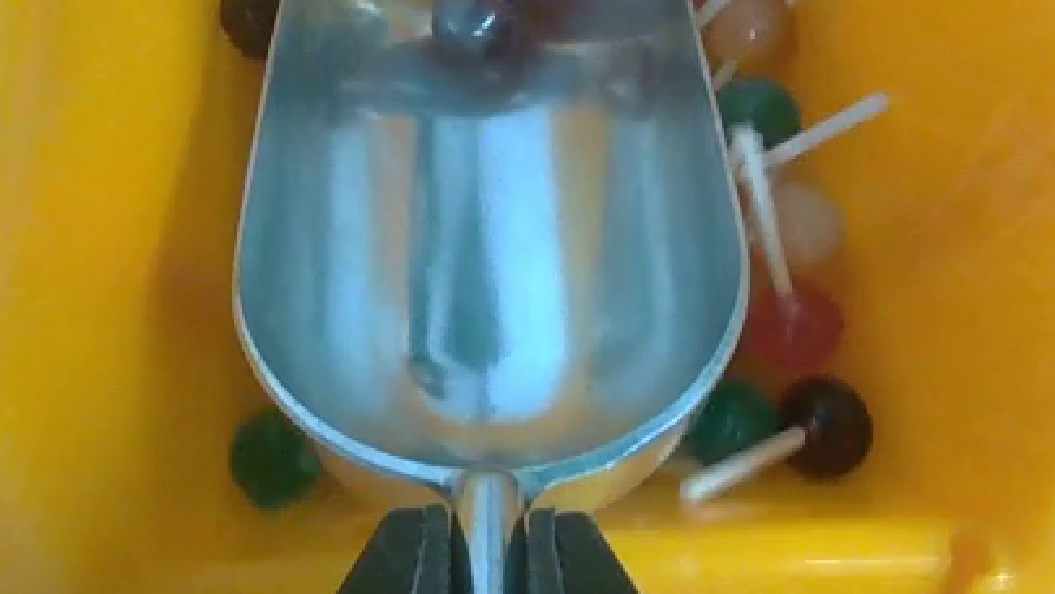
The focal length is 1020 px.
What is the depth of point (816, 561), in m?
0.118
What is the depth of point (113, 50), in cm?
12.7
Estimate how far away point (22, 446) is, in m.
0.102
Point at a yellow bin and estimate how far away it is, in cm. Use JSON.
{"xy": [1045, 282], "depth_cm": 10.7}
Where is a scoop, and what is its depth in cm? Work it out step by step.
Location: (496, 256)
Endpoints: (249, 354), (703, 396)
Apparent span = sqrt((703 - 249)^2 + (396 - 354)^2) = 456 px
Real span: about 4.8 cm
Distance = focal length * real span / apparent span = 1020 * 4.8 / 456 = 10.7 cm
